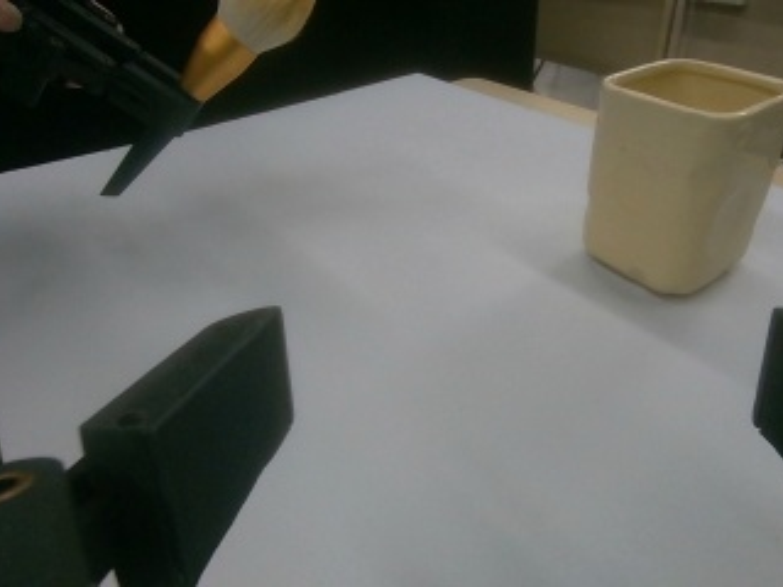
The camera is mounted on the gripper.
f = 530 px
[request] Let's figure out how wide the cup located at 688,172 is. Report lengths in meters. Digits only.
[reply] 0.095
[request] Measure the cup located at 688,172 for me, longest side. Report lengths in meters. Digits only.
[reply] 0.136
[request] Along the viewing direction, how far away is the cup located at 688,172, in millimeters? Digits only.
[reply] 257
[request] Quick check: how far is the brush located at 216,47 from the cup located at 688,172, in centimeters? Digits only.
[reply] 26.3
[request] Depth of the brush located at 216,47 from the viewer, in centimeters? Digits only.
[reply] 29.6
